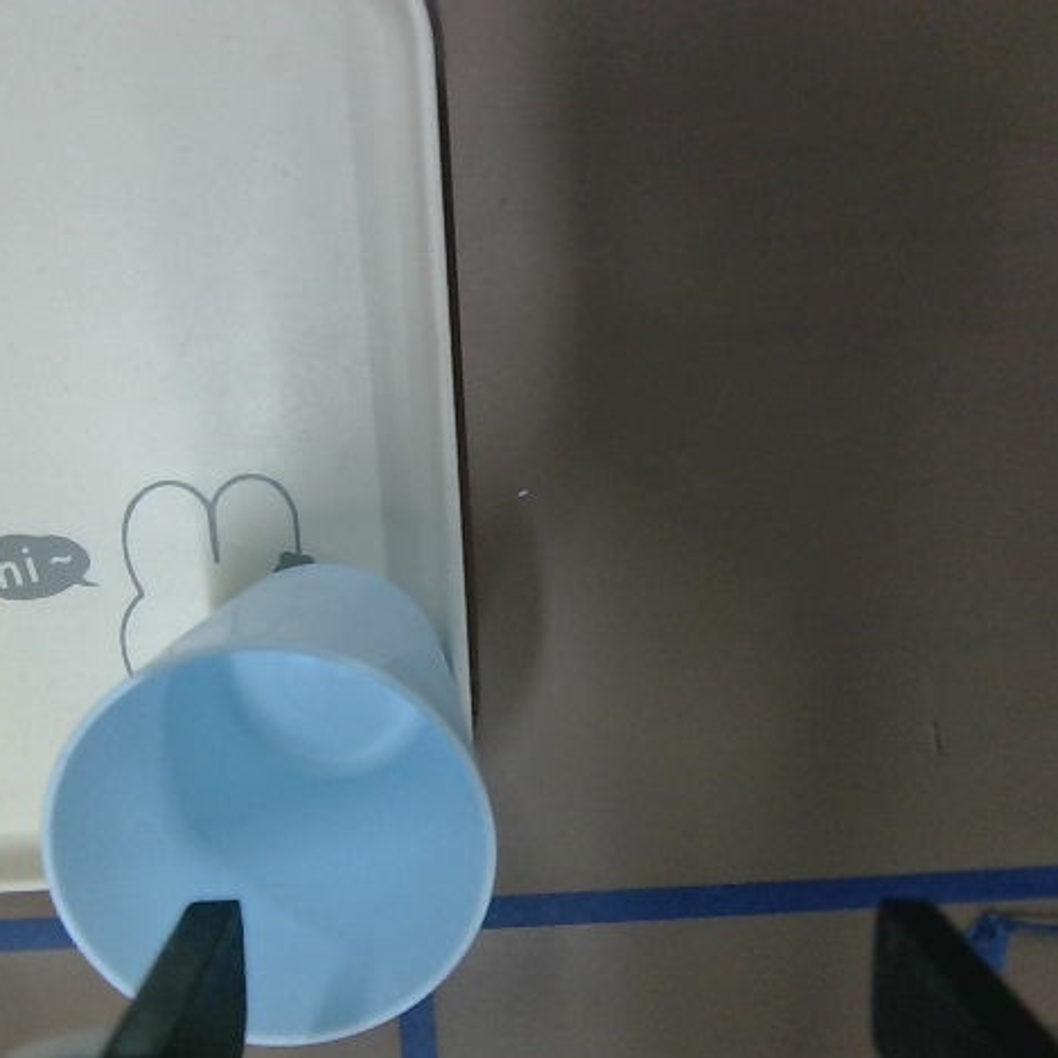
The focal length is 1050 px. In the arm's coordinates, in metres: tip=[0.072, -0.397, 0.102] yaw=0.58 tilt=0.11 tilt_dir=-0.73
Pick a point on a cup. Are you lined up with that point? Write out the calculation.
Cup: at (285, 768)
Where the gripper would land: (528, 684)
Gap right in the image ≈ -0.061 m
Gap up in the image ≈ -0.016 m
Image right, in the arm's axes = (cos(yaw), sin(yaw)) = (cos(0.58), sin(0.58)) = (0.836, 0.548)
Image up, in the arm's axes = (-sin(yaw), cos(yaw)) = (-0.548, 0.836)
Move = gap right * image right + gap up * image up = -0.061 * (0.836, 0.548) + (-0.016) * (-0.548, 0.836) = (-0.042, -0.047) m
New position = tip + move = (0.072, -0.397) + (-0.042, -0.047) = (0.030, -0.444) m
Length of the move = sqrt((-0.042)^2 + (-0.047)^2) = 0.063 m
Lined up (within 0.02 m)? 0.063 >= 0.02, so no
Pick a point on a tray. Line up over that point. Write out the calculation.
Tray: at (104, 265)
Where the gripper would land: (528, 684)
Gap right in the image ≈ -0.094 m
Gap up in the image ≈ 0.103 m
Image right, in the arm's axes = (cos(yaw), sin(yaw)) = (cos(0.58), sin(0.58)) = (0.836, 0.548)
Image up, in the arm's axes = (-sin(yaw), cos(yaw)) = (-0.548, 0.836)
Move = gap right * image right + gap up * image up = -0.094 * (0.836, 0.548) + 0.103 * (-0.548, 0.836) = (-0.135, 0.035) m
New position = tip + move = (0.072, -0.397) + (-0.135, 0.035) = (-0.063, -0.362) m
Length of the move = sqrt((-0.135)^2 + 0.035^2) = 0.139 m
Lined up before the move (within 0.02 m)? 0.139 >= 0.02, so no
